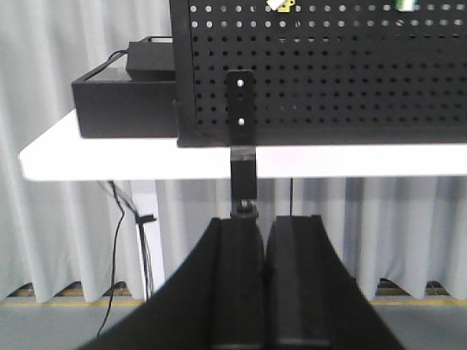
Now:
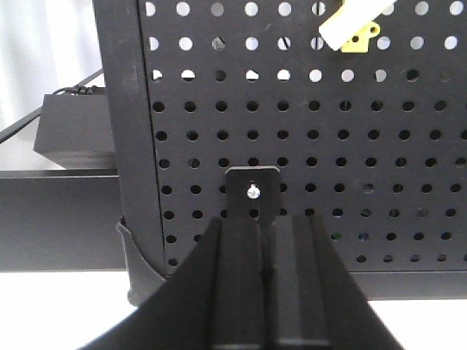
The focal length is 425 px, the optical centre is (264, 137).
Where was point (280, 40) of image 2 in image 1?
[251, 7]
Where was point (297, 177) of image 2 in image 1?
[261, 75]
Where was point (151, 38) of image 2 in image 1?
[193, 6]
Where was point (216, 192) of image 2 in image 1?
[222, 84]
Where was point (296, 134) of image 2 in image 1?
[260, 53]
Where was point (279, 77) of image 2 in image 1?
[251, 24]
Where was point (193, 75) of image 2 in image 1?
[211, 23]
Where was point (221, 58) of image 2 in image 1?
[224, 15]
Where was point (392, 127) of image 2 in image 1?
[304, 49]
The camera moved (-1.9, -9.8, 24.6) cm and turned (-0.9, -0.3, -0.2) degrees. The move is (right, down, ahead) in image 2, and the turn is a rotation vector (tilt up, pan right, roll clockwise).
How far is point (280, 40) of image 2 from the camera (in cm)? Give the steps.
In image 1: (251, 7)
Lens distortion: small
Without the rotation = (251, 7) rotated by (0.9, 0.3, 0.2) degrees = (254, 0)
Parallax in y = 0 - 40 = -40 px
Pixels from centre = 0 - 137 = -137 px
Depth = (focal length * move down - pixels from centre * move ahead) / parallax = (425 * (-9.8) - (-137) * 24.6) / (-40) = (-4165 - (-3370.2)) / (-40) = -794.8 / (-40) = 19.9 cm
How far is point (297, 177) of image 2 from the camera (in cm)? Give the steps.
In image 1: (261, 75)
Lens distortion: small
Without the rotation = (261, 75) rotated by (0.9, 0.3, 0.2) degrees = (263, 68)
Parallax in y = 68 - 177 = -109 px
Pixels from centre = 68 - 137 = -69 px
Depth = (focal length * move down - pixels from centre * move ahead) / parallax = (425 * (-9.8) - (-69) * 24.6) / (-109) = (-4165 - (-1697.4)) / (-109) = -2467.6 / (-109) = 22.6 cm
